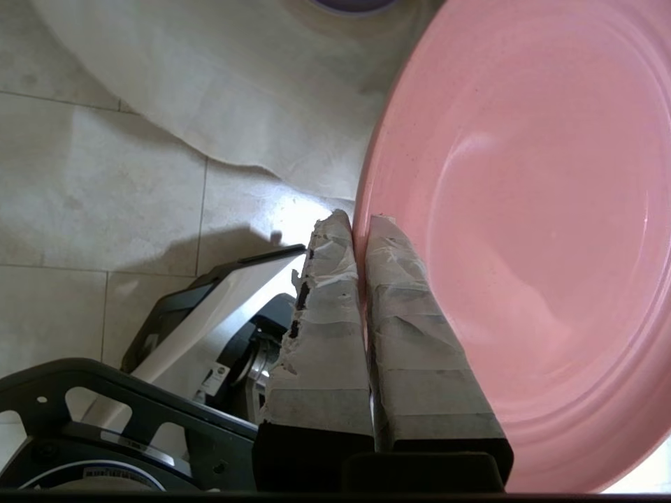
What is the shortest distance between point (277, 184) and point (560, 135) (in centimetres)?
89.2

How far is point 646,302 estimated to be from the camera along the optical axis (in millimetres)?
207

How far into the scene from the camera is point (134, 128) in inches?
36.31

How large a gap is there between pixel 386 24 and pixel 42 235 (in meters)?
0.769

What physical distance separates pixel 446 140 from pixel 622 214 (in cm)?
9.7

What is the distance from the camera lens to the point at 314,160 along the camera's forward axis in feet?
2.195

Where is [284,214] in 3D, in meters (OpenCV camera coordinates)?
(-0.120, -0.086, 1.055)

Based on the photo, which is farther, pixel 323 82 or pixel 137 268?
pixel 137 268

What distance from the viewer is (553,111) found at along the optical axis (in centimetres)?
17.5

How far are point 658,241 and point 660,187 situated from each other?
2.4 cm

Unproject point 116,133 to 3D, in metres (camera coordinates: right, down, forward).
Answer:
(-0.448, -0.241, 0.913)

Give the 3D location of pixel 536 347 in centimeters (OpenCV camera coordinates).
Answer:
(8.4, 4.0, 19.3)

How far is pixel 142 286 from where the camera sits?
97.1cm

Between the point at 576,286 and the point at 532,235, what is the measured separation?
35mm

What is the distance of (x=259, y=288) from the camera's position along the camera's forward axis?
792 mm

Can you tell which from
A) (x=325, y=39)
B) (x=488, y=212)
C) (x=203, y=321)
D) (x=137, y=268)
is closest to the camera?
(x=488, y=212)

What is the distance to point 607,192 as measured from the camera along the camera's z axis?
0.634ft

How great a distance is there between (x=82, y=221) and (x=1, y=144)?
0.659ft

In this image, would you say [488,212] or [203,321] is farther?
[203,321]

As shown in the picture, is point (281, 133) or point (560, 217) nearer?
point (560, 217)

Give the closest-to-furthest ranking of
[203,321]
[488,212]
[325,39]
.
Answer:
1. [488,212]
2. [325,39]
3. [203,321]

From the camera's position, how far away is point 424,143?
0.499ft

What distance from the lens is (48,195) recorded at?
0.887 meters
